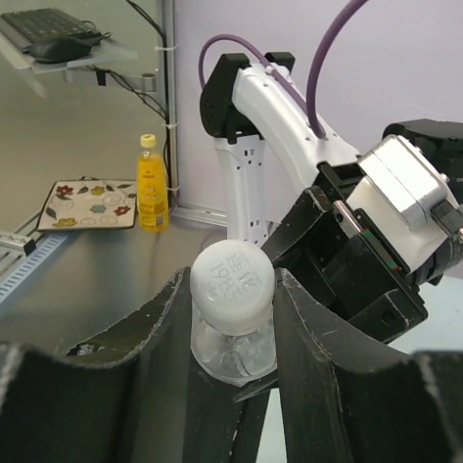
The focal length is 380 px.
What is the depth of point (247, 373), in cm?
24.5
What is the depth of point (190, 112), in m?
0.835
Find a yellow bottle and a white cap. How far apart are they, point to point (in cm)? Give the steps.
Yellow bottle: pixel (153, 215), depth ≈ 86.2 cm
White cap: pixel (231, 279), depth ≈ 14.2 cm
Gap in the image plane ≈ 19.4 cm
Depth gap = 86.2 - 14.2 = 72.0 cm
Straight-line distance = √(gap in the image plane² + depth gap²) = √(19.4² + 72.0²) = 74.6 cm
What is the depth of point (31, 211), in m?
1.030
